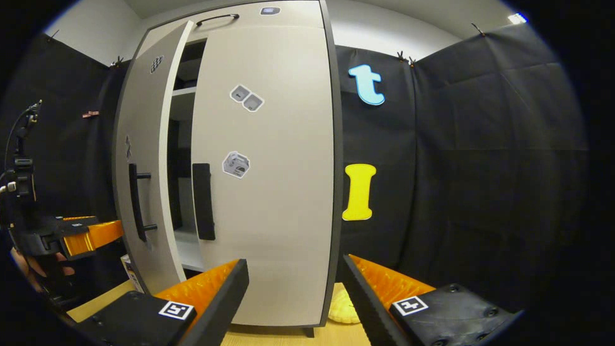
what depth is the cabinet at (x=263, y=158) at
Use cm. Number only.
31
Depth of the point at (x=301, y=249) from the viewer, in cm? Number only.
33
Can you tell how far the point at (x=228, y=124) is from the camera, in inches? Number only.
12
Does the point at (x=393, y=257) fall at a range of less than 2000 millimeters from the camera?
Yes.
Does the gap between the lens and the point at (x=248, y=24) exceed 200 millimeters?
Yes.
